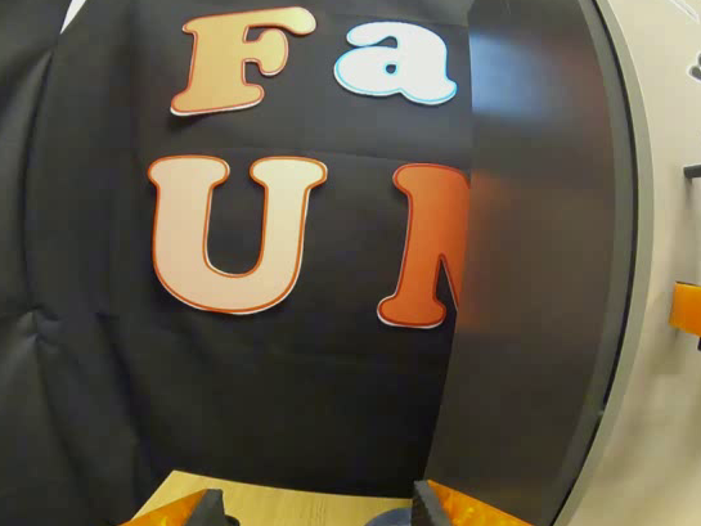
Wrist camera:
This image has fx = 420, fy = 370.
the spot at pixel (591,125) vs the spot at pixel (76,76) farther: The spot at pixel (76,76).
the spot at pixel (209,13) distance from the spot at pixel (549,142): 843 mm.
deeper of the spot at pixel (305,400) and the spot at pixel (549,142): The spot at pixel (305,400).
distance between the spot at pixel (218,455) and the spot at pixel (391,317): 481 mm.
